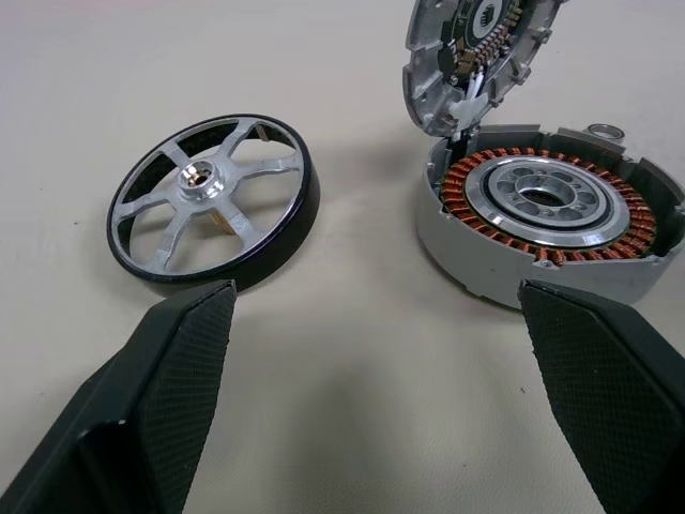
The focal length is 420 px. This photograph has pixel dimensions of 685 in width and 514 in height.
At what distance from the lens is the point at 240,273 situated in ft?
0.479

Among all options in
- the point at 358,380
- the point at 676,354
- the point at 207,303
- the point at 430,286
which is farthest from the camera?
the point at 430,286

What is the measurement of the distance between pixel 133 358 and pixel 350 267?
0.355 feet

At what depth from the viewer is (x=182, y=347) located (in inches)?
2.76

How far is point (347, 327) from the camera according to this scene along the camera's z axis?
0.475ft

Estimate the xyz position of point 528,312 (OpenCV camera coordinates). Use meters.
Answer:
(0.044, 0.013, 0.099)

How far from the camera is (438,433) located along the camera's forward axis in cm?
11.7

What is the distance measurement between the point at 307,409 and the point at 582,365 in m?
0.075

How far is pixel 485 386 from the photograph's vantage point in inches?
4.88

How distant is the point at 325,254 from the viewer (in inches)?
6.74

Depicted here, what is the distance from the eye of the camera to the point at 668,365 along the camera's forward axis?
0.062 metres

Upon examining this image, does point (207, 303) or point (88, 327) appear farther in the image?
point (88, 327)

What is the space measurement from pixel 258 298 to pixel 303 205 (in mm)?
38

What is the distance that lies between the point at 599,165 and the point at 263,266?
0.479ft

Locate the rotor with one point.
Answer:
[214,198]

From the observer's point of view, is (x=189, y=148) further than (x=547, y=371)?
Yes

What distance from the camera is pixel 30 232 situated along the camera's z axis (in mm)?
183

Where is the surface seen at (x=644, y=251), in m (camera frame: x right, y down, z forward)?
(0.103, -0.003, 0.140)
